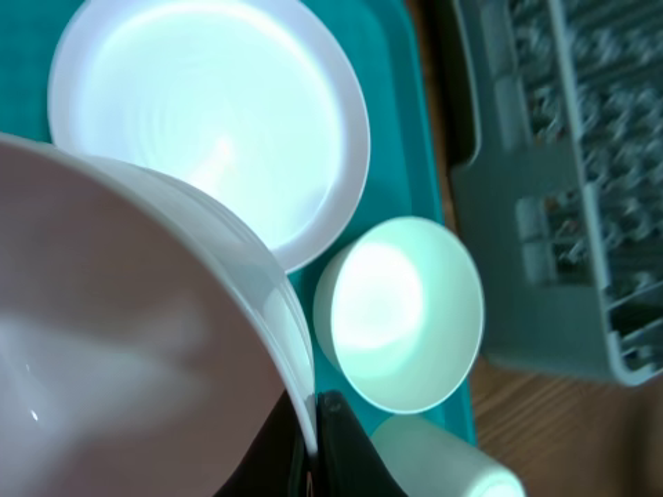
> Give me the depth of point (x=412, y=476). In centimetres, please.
Around 28.3 cm.
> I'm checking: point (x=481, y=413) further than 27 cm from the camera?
Yep.
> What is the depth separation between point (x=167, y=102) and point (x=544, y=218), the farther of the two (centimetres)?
Around 7.1 cm.
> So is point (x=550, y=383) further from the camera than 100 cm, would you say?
Nope.
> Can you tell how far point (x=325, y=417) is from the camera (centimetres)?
Around 7.7 cm.
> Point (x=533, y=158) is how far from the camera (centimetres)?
Around 31.2 cm.
